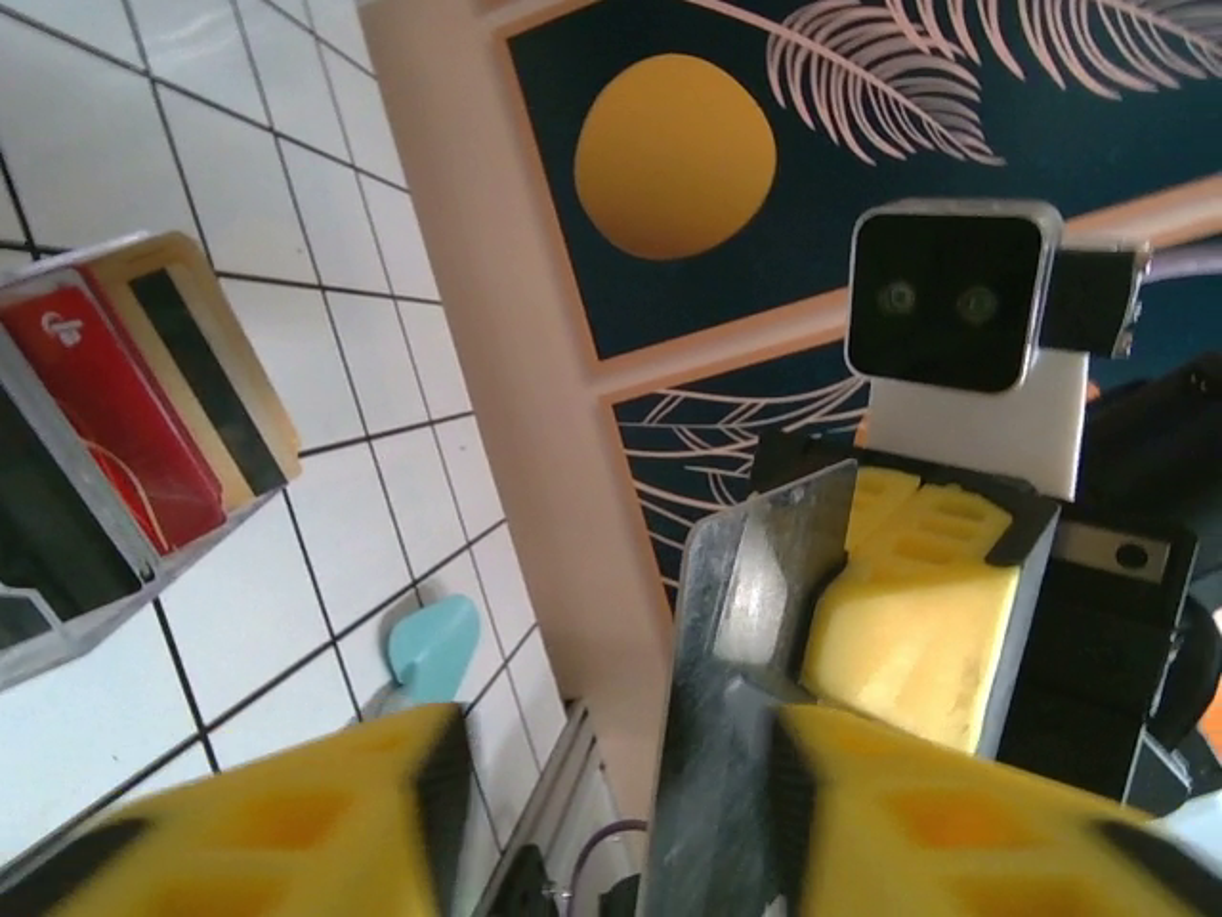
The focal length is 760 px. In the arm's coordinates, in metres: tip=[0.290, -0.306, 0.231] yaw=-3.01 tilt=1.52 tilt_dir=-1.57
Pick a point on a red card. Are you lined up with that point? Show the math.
Red card: pixel (138, 440)
Where the gripper would land if lowered straight down: (618, 738)
Offset right in the image ≈ -0.005 m
Offset up in the image ≈ 0.145 m
Image right, in the arm's axes = (cos(yaw), sin(yaw)) = (cos(-3.01), sin(-3.01)) = (-0.991, -0.131)
Image up, in the arm's axes = (-sin(yaw), cos(yaw)) = (0.131, -0.991)
Move = offset right × image right + offset up × image up = -0.005 × (-0.991, -0.131) + 0.145 × (0.131, -0.991) = (0.024, -0.143) m
Target = tip + move = (0.290, -0.306) + (0.024, -0.143) = (0.314, -0.449) m
Length of the move = √(0.024² + (-0.143)²) = 0.145 m
Lined up (within 0.02 m)? 0.145 ≥ 0.02, so no
